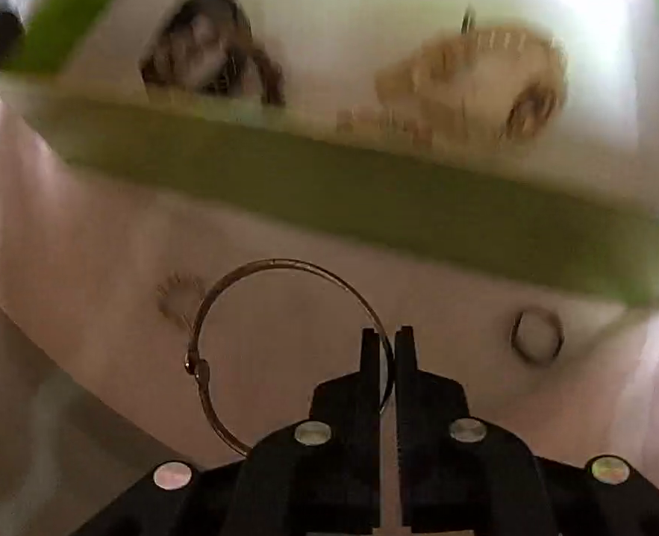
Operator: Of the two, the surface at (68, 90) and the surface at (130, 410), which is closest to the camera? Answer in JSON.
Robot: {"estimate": "surface at (68, 90)"}
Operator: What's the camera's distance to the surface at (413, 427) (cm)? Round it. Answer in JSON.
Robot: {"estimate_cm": 8}
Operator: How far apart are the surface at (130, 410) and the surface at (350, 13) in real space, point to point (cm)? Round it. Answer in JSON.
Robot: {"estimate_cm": 22}
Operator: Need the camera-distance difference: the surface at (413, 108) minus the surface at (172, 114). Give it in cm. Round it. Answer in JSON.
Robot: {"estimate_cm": 5}
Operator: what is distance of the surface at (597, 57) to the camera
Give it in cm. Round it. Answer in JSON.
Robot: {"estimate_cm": 19}
